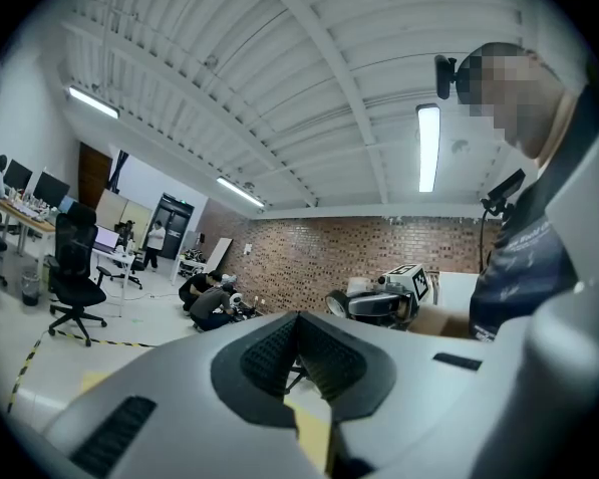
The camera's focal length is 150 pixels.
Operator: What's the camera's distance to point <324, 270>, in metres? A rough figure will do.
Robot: 2.77 m
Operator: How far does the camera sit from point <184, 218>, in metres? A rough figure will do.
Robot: 6.39 m
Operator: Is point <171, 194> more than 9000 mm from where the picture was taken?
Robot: no
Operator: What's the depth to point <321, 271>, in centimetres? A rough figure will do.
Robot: 279 cm
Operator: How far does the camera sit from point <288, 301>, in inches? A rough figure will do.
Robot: 117 in
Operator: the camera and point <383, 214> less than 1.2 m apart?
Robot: no
